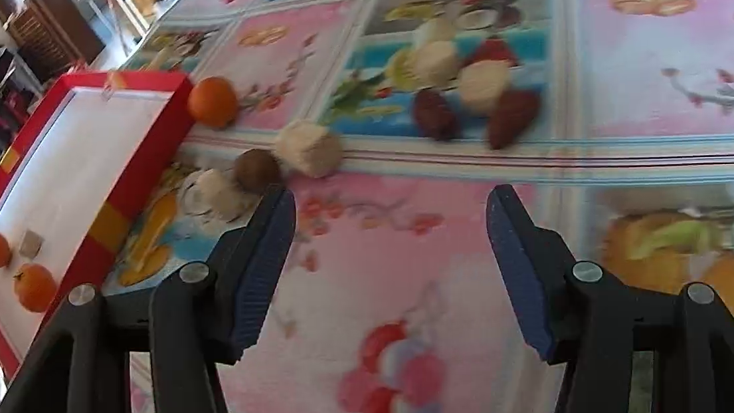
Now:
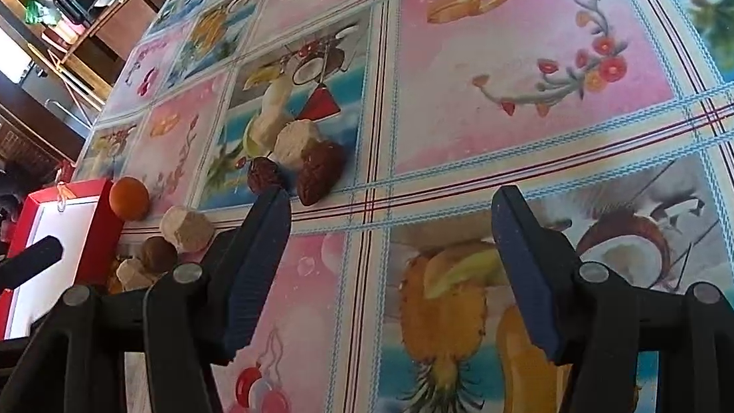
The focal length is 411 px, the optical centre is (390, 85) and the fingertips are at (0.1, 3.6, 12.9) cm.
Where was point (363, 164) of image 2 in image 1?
[555, 120]
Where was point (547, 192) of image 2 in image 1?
[732, 179]
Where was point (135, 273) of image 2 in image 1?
[223, 187]
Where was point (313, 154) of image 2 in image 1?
[509, 99]
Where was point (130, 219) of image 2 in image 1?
[208, 125]
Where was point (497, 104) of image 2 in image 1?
[686, 96]
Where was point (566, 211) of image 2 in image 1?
out of view
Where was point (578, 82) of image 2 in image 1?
out of view
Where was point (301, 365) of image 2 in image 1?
[474, 327]
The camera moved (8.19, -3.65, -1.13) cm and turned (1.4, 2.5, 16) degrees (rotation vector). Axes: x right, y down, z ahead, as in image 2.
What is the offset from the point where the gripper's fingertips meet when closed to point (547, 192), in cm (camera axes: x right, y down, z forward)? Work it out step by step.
Same point in image 1: (732, 179)
Lens distortion: too large to triangulate
Estimated depth ≈ 13.5 cm
Right of the camera ≈ 5.6 cm
Down from the camera ≈ 3.8 cm
From the fingertips = (right, down, depth) − fingertips = (5.6, 3.8, 13.5) − (0.1, 3.6, 12.9) = (5.5, 0.2, 0.6) cm
If I closed now, would that point be between the fingertips? no
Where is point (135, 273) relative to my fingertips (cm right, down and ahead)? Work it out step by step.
Same point in image 1: (223, 187)
Lens distortion: too large to triangulate
Estimated depth ≈ 19.1 cm
Right of the camera ≈ -15.2 cm
Down from the camera ≈ 11.2 cm
From the fingertips = (right, down, depth) − fingertips = (-15.2, 11.2, 19.1) − (0.1, 3.6, 12.9) = (-15.3, 7.6, 6.2) cm
If I closed now, would that point be between the fingertips? no
